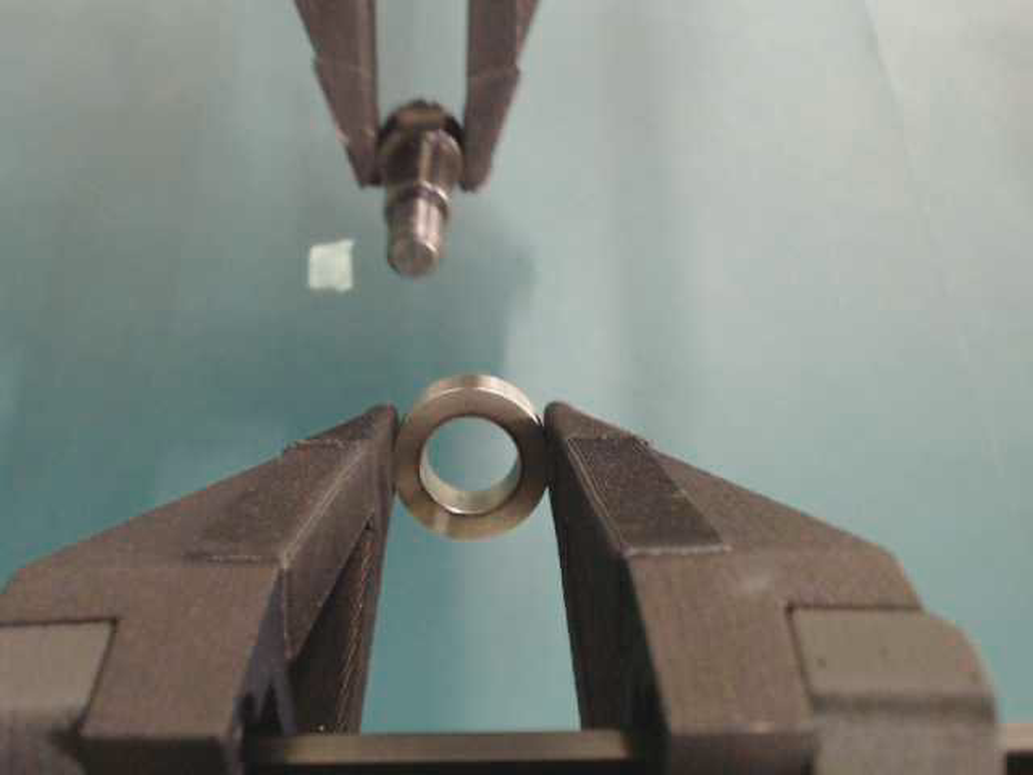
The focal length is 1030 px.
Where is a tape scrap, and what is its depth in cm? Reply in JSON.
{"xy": [331, 267], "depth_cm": 28.4}
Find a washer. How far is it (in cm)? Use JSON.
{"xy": [472, 457], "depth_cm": 26.2}
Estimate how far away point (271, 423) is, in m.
0.260
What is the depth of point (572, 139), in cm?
31.9
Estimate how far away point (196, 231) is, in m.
0.282
